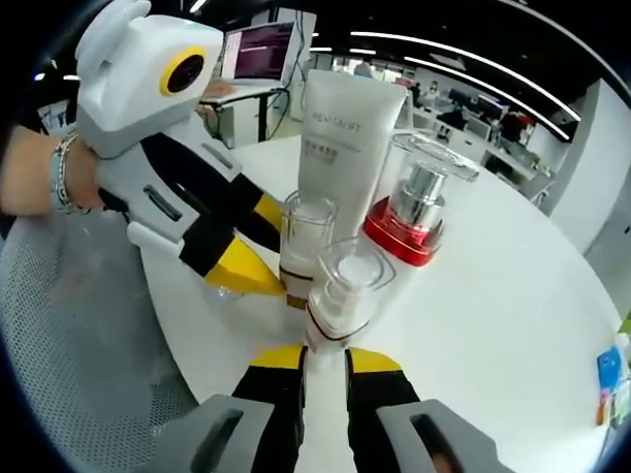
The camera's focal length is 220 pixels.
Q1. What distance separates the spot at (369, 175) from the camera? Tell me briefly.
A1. It's roughly 0.106 m from the lens.

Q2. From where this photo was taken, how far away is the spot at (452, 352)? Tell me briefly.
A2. 0.168 m.

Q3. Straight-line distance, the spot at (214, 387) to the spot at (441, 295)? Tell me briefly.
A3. It's about 0.255 m.

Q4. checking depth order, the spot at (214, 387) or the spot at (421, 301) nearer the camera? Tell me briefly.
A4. The closer one is the spot at (214, 387).

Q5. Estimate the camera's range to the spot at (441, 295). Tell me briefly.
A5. 0.222 m or so.

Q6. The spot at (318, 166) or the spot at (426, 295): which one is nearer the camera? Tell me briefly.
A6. The spot at (318, 166) is closer.

